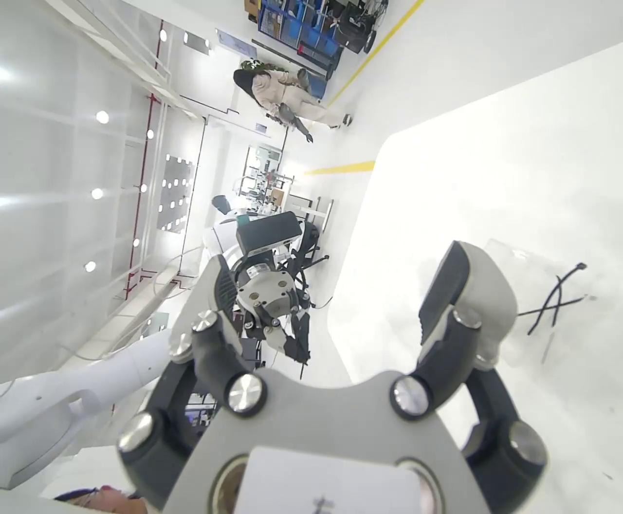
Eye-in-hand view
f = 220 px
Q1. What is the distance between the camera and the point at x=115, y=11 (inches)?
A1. 154.6 in

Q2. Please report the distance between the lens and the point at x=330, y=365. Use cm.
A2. 209.0 cm

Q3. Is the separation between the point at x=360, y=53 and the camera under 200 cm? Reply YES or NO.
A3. NO

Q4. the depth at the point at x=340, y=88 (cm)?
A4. 374.7 cm

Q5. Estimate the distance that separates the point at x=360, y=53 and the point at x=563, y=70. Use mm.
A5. 3912 mm

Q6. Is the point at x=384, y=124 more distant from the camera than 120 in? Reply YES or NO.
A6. NO

